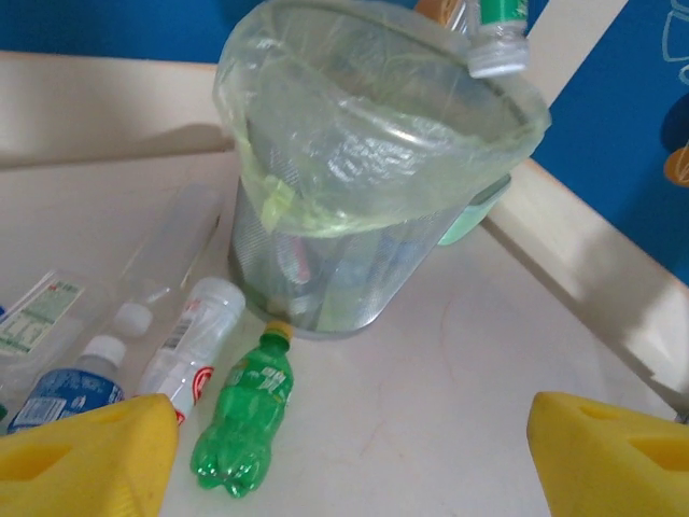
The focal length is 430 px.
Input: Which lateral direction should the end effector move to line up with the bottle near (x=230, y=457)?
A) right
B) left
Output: B)
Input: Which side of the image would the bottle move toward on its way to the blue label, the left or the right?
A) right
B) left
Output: B)
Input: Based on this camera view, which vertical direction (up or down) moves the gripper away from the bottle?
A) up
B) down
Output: A)
